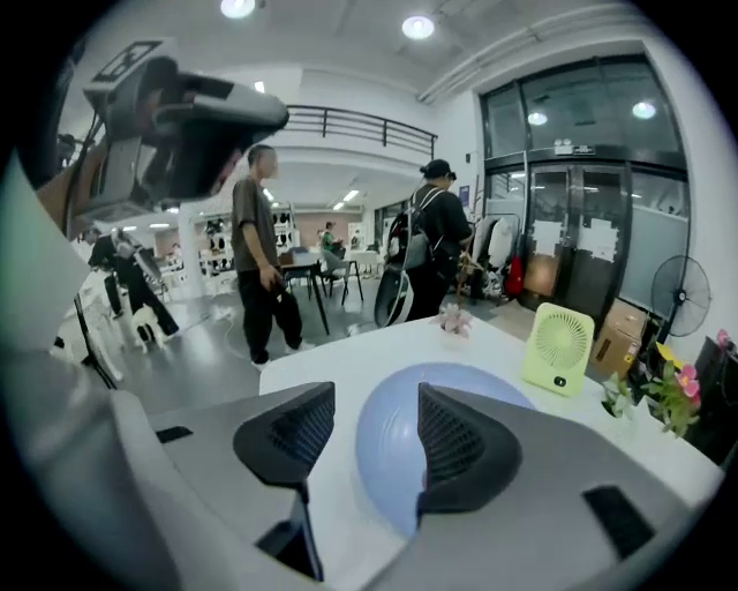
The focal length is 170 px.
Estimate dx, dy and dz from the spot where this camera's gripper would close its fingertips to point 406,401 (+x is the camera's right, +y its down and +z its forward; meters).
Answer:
(0.058, 0.107, 0.147)

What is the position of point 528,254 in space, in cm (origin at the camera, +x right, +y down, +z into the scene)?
(280.1, -82.5, 252.6)

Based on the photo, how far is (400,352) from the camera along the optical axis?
366mm

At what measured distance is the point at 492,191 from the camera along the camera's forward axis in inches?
115.97

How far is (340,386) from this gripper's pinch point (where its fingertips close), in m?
0.201

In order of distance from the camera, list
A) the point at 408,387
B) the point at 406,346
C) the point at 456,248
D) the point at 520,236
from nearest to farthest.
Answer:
1. the point at 408,387
2. the point at 406,346
3. the point at 456,248
4. the point at 520,236

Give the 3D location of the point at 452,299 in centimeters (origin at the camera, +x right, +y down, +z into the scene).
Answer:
(140.6, -0.7, 299.8)

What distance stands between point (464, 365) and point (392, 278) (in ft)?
3.163

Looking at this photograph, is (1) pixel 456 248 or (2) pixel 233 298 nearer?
(1) pixel 456 248

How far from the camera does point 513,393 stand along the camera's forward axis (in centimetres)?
23.9

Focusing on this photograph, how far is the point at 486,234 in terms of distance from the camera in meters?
2.789

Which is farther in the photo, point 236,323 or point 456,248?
point 236,323

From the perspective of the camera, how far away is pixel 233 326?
6.146 feet

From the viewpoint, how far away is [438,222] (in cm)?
97.7

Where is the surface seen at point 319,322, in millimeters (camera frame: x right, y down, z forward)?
(-690, 289, 2164)

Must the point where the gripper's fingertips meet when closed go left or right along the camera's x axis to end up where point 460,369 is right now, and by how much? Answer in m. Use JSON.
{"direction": "right", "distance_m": 0.173}

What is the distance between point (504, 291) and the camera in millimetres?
2798

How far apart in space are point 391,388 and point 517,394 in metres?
0.226

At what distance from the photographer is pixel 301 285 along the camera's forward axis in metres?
3.626

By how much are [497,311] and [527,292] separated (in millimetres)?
851

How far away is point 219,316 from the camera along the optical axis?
2049mm

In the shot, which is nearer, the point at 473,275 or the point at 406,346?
the point at 406,346

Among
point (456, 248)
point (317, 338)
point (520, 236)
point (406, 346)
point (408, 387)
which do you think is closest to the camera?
point (408, 387)

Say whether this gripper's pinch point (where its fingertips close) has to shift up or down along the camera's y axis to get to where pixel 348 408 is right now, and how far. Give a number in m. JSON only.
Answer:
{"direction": "down", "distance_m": 0.108}

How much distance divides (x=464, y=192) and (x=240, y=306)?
4.905 m

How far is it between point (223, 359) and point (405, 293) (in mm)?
1729

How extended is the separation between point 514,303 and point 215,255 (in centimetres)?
635.9
